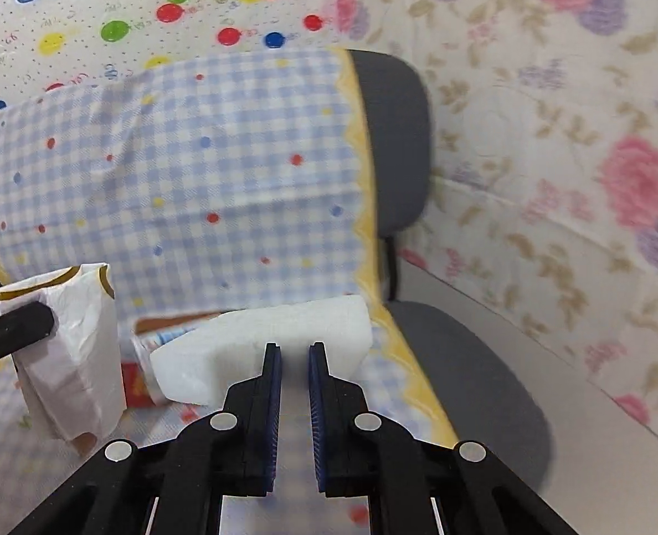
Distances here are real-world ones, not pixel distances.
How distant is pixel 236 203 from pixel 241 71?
0.586 ft

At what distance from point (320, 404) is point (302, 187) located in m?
0.365

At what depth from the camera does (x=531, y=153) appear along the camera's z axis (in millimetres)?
392

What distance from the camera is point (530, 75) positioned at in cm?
34.7

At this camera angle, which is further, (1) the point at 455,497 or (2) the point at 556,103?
(2) the point at 556,103

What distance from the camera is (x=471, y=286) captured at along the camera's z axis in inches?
21.82

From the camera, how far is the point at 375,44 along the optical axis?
0.566 metres

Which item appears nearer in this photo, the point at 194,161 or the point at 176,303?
the point at 194,161

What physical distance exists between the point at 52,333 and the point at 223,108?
346mm

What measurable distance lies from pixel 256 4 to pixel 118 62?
0.290 m

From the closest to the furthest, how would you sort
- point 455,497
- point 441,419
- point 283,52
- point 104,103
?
point 455,497 < point 441,419 < point 104,103 < point 283,52

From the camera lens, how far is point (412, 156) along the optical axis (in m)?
0.438

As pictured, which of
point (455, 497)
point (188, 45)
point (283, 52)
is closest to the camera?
point (455, 497)

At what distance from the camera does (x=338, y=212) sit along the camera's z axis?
442 mm

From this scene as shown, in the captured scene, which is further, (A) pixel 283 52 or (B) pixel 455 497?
(A) pixel 283 52

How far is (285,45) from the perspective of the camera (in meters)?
0.587

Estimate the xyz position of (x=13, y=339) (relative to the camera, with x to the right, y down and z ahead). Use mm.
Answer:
(-140, 33, 101)

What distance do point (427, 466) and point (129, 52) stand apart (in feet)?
2.221

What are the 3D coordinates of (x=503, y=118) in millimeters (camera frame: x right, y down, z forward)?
(256, -211, 411)

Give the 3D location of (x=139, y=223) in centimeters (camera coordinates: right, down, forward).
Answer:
(-23.8, -5.6, 38.2)

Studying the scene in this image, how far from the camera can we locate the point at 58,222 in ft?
1.088

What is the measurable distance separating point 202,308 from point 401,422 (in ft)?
1.004

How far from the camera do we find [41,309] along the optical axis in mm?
119
